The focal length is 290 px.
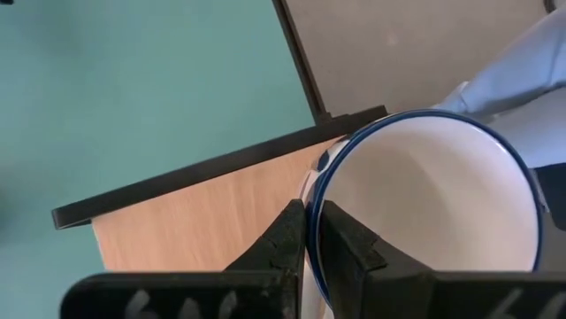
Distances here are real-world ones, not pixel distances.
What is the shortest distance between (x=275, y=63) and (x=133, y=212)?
261 millimetres

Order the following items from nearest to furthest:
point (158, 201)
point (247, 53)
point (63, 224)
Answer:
point (63, 224)
point (158, 201)
point (247, 53)

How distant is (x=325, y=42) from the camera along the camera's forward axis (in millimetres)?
1291

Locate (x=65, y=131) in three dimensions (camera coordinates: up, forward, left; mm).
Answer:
(35, 322, 249)

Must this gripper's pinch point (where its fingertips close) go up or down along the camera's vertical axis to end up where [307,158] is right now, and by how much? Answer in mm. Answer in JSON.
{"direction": "up", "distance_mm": 22}

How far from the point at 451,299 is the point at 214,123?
0.338m

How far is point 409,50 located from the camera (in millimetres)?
1338

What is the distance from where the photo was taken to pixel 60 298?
0.301 meters

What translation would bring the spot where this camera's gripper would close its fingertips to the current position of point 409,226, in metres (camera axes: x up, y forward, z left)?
(-0.009, 0.016, -0.044)

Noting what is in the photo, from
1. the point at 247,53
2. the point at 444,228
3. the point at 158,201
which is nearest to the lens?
the point at 444,228

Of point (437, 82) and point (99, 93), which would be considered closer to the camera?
point (99, 93)

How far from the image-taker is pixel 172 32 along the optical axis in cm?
35.6

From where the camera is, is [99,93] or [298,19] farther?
[298,19]

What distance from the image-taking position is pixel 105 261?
180mm

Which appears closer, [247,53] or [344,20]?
[247,53]

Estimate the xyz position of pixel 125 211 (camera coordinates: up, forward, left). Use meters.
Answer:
(-0.032, 0.186, 0.105)

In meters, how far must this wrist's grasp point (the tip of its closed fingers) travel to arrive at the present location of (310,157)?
0.098

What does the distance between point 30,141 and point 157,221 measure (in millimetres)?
245

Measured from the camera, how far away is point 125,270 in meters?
0.181

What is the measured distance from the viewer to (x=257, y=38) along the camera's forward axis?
0.373 metres

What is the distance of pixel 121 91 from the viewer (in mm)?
337

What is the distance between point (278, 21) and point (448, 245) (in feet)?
1.153

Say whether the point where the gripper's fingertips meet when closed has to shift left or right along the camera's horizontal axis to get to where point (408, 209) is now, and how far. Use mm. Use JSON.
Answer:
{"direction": "right", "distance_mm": 44}

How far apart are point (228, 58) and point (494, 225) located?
33.3 cm

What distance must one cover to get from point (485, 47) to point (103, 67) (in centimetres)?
166.1

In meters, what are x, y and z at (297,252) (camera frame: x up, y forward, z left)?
(-0.021, 0.066, -0.003)

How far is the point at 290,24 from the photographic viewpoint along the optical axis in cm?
37.7
